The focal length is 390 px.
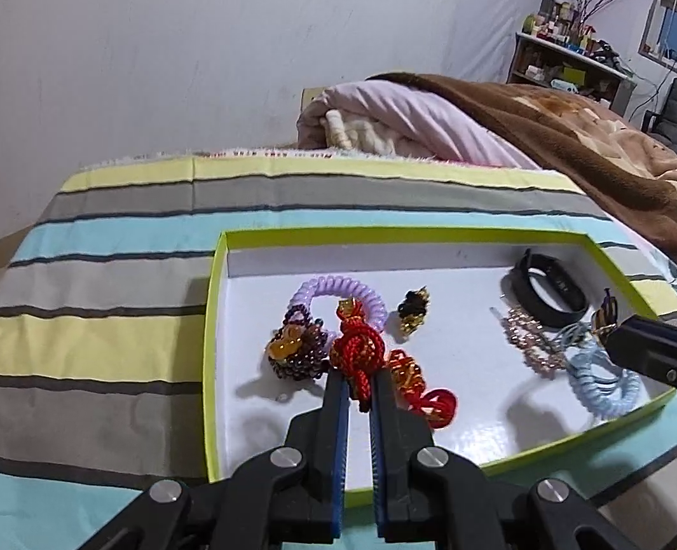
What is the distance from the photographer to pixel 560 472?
154 mm

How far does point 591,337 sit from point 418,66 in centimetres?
169.8

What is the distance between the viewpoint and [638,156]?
0.810 meters

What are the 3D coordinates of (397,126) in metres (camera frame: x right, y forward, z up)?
(0.095, 0.604, 0.243)

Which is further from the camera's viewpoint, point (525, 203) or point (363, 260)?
point (525, 203)

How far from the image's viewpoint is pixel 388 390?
106 mm

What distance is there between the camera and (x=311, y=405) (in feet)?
0.572

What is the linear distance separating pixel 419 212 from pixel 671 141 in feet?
7.634

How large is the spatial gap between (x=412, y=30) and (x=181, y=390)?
170.9cm

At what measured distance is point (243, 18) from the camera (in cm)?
100.1

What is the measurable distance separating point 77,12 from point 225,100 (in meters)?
0.585

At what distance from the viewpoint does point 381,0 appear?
1.241 m

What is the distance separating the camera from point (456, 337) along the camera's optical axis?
0.216 m

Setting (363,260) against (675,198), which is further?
(675,198)

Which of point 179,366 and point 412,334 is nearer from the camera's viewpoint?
point 179,366

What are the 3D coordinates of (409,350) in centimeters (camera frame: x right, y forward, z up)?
(3.8, 20.6, -4.1)

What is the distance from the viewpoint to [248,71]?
3.721 feet

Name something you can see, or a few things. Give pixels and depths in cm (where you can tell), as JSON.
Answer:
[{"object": "cluttered shelf", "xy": [566, 65], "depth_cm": 187.9}, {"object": "brown blanket", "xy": [649, 173]}]
